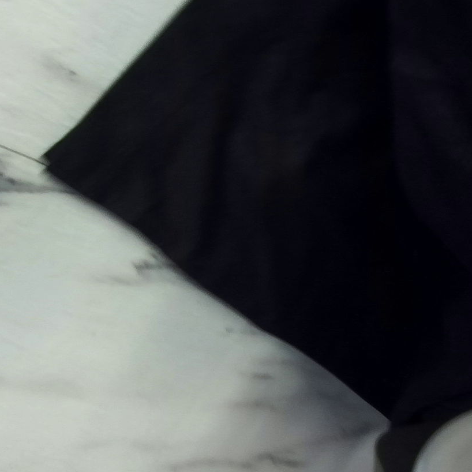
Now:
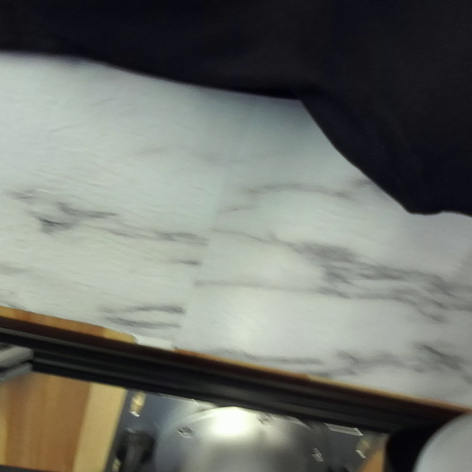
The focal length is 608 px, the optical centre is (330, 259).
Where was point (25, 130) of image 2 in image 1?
out of view
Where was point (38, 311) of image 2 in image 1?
out of view
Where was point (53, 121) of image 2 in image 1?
[17, 427]
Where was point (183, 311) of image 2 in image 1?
out of view
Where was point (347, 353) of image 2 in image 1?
out of view
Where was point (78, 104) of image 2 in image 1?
[44, 414]
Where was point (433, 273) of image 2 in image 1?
out of view
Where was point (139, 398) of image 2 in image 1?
out of view
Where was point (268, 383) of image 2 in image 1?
out of view
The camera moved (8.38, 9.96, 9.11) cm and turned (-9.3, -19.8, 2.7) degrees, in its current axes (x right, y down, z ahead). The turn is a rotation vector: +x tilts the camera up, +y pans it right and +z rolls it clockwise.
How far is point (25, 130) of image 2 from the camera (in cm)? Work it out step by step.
Same point in image 1: out of view, so can't triangulate
Estimated depth: about 27.9 cm
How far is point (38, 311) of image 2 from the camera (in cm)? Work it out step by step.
Same point in image 1: out of view, so can't triangulate
Estimated depth: about 35.0 cm
